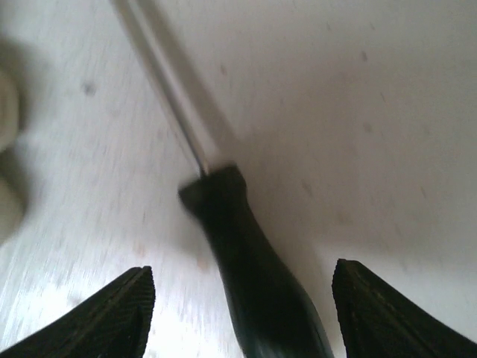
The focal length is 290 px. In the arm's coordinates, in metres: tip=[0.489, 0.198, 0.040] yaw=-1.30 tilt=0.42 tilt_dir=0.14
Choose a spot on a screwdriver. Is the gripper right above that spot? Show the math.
Screwdriver: at (276, 320)
Where the gripper would land: (238, 277)
Gap right in the picture ≈ 0.012 m
Gap up in the picture ≈ -0.010 m
Picture right, in the arm's axes = (cos(yaw), sin(yaw)) = (cos(-1.30), sin(-1.30)) = (0.267, -0.964)
Picture up, in the arm's axes = (-sin(yaw), cos(yaw)) = (0.964, 0.267)
Move = gap right × picture right + gap up × picture up = 0.012 × (0.267, -0.964) + (-0.010) × (0.964, 0.267) = (-0.006, -0.014) m
Target = tip + move = (0.489, 0.198) + (-0.006, -0.014) = (0.483, 0.184) m
Distance to move = √((-0.006)² + (-0.014)²) = 0.015 m
Lined up (within 0.02 m)? 0.015 < 0.02, so yes
